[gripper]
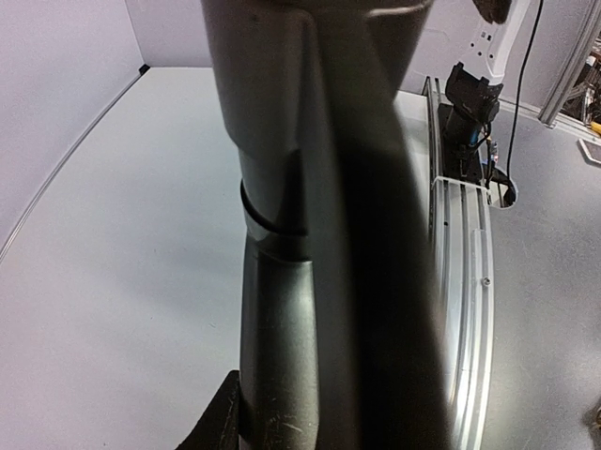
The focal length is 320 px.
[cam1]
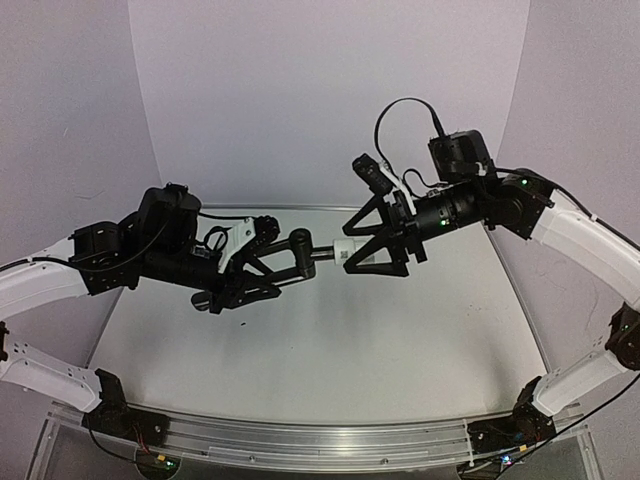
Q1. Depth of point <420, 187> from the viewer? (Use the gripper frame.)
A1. Around 48.4 cm.

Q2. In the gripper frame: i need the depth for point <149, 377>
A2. That's 33.2 cm.

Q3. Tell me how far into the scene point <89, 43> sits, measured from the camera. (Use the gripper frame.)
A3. It's roughly 56.4 cm from the lens.

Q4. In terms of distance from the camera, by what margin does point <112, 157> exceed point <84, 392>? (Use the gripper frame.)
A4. Roughly 23.7 cm farther from the camera.

